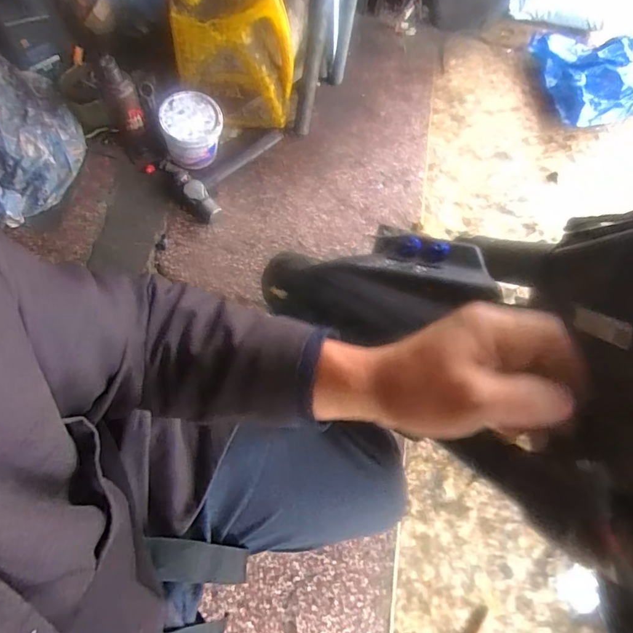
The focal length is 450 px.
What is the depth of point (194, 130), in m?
0.862
